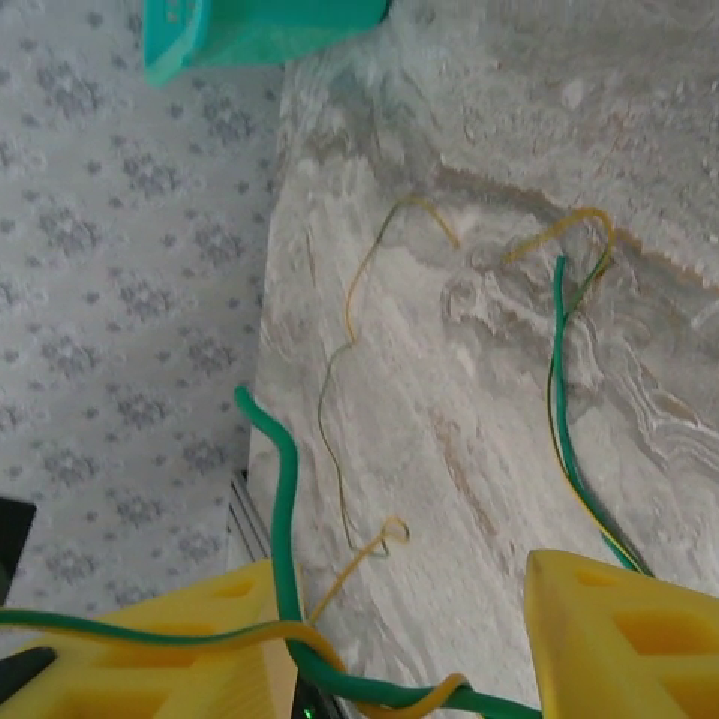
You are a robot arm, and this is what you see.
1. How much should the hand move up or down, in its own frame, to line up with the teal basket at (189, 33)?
It's 9.5 centimeters up in the gripper's frame.
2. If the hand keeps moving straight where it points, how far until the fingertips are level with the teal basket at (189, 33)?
The teal basket at (189, 33) is 25.0 centimeters ahead.
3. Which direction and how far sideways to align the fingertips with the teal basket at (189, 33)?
Best guess: 10.4 centimeters left.
